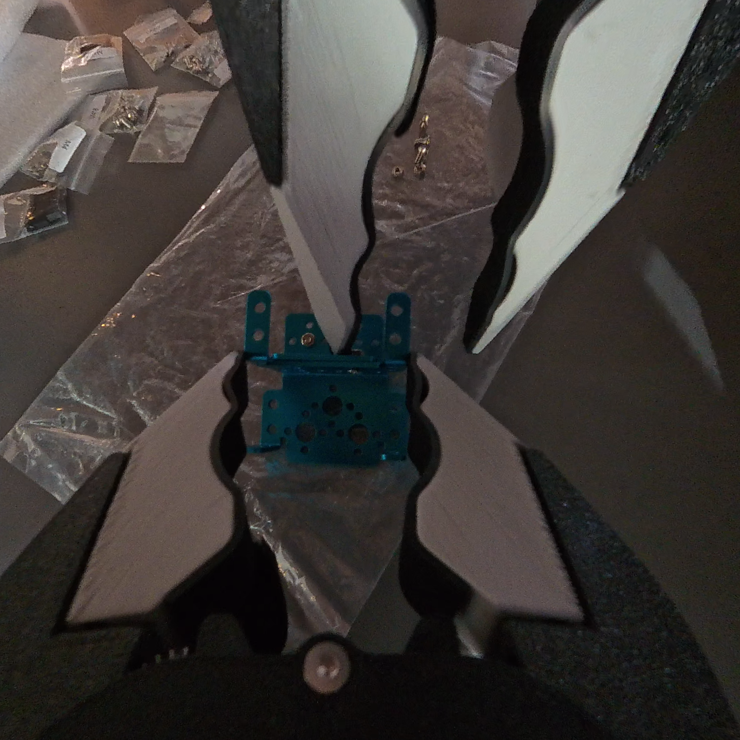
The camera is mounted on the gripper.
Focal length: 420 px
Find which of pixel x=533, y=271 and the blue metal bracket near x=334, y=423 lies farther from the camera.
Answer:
The blue metal bracket near x=334, y=423
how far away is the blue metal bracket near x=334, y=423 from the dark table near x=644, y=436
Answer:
Approximately 11.2 cm
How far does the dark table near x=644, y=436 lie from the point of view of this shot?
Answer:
Approximately 15.9 cm
